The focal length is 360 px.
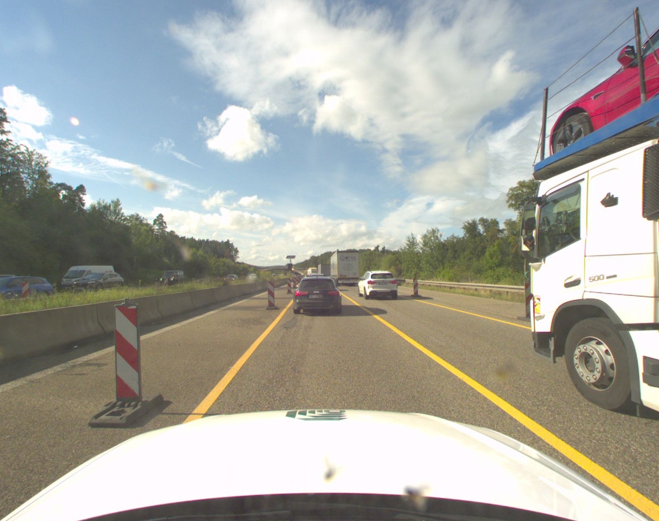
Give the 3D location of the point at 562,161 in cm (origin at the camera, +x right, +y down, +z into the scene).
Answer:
(289, -121, 475)

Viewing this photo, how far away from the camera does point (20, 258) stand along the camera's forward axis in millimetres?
31747

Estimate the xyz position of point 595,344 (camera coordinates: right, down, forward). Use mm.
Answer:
(3010, 947, 4287)

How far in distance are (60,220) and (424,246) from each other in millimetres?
56620

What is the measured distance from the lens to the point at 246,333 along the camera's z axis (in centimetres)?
926

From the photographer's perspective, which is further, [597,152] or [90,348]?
[90,348]

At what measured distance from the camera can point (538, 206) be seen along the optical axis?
4963 millimetres

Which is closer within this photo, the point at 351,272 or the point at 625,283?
the point at 625,283

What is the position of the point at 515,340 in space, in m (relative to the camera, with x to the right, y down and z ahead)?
(4.02, 1.74, 8.12)

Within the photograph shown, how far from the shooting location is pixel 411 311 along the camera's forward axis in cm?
1419

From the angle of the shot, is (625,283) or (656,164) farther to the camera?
(625,283)

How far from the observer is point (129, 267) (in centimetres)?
5403

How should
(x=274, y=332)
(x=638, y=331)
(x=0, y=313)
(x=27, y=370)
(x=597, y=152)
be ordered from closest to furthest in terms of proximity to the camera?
(x=638, y=331), (x=597, y=152), (x=27, y=370), (x=0, y=313), (x=274, y=332)

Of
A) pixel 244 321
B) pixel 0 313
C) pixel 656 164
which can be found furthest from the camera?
pixel 244 321

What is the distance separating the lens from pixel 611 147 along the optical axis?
4.23 m

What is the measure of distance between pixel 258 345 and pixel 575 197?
606 centimetres

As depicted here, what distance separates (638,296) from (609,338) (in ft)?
1.98

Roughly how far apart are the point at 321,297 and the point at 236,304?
22.8 feet

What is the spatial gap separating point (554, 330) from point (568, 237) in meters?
1.21

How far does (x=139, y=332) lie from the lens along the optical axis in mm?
4094

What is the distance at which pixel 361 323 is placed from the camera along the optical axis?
35.8ft

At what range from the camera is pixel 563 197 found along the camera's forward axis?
4.77 m

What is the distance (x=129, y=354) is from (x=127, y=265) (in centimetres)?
5720
